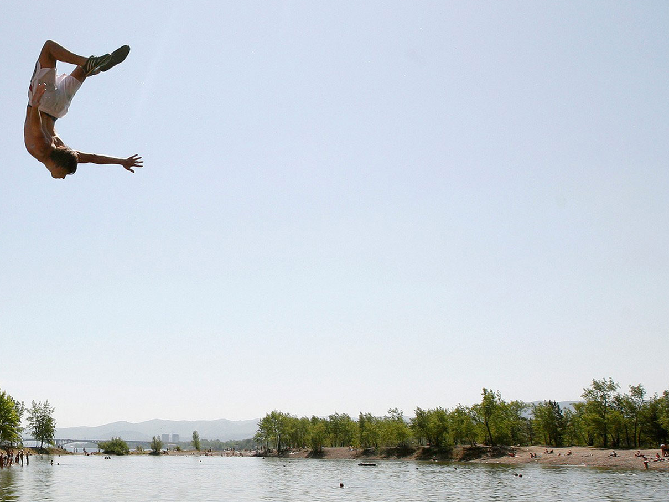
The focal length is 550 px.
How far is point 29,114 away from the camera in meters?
5.57

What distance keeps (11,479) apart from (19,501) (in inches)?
815

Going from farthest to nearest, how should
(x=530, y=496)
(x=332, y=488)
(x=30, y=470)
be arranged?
(x=30, y=470) > (x=332, y=488) > (x=530, y=496)

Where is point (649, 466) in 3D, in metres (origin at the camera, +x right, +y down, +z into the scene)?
(36.11, 24.73, 63.88)

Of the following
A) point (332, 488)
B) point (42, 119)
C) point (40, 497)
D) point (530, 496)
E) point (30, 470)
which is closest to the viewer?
point (42, 119)

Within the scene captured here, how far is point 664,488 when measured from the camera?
138 feet

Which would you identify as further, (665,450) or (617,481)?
(665,450)

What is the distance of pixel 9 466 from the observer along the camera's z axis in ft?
227

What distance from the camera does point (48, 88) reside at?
5423 millimetres

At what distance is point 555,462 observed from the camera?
7872 cm

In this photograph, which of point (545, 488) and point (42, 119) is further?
point (545, 488)

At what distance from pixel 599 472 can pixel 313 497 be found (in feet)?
125

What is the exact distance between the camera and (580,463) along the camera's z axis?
247ft

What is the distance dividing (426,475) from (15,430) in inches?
1955

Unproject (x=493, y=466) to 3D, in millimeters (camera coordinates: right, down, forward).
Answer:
(22821, 30962, 79366)

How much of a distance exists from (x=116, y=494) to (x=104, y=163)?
1560 inches

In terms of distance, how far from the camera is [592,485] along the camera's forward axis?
155 feet

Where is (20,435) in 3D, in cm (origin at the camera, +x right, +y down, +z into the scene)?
(-4081, 2396, 7002)

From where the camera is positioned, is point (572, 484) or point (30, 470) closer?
point (572, 484)

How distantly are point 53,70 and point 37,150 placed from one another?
2.79 ft

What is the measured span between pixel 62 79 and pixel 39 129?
0.56 meters

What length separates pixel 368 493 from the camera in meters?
42.6

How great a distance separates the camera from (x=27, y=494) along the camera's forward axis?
35599mm
